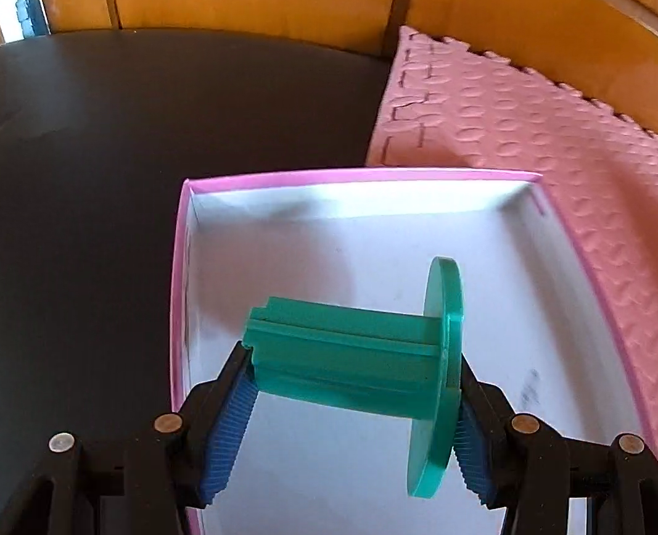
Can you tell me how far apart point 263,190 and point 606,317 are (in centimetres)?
17.3

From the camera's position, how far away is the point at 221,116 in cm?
27.7

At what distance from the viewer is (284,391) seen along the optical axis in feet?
0.359

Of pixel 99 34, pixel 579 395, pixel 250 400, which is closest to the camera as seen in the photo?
pixel 250 400

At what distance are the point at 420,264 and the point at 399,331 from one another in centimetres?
7.3

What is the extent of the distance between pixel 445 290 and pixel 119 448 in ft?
0.320

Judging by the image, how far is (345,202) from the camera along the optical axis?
0.586 ft

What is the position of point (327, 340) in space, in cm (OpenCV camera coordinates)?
(0.0, 2.2, 11.1)

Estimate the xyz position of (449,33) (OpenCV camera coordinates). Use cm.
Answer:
(12.3, -24.2, 32.5)

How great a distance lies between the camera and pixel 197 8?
36.0cm

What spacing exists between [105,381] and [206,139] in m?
0.182

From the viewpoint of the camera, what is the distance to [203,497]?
64 millimetres

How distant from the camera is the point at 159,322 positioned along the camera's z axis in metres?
0.185

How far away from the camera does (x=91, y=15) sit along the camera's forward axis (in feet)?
1.248

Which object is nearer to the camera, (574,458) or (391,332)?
(574,458)

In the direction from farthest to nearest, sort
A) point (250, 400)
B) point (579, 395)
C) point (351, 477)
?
point (579, 395) > point (351, 477) > point (250, 400)

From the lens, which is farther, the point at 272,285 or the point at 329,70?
the point at 329,70

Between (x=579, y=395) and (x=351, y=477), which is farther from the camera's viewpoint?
(x=579, y=395)

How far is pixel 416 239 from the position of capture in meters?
0.186

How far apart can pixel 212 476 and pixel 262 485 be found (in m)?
0.065

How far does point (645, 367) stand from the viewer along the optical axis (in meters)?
0.166

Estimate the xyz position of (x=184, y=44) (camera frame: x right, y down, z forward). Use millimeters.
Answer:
(-163, -243, 346)

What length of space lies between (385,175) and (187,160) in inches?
5.95
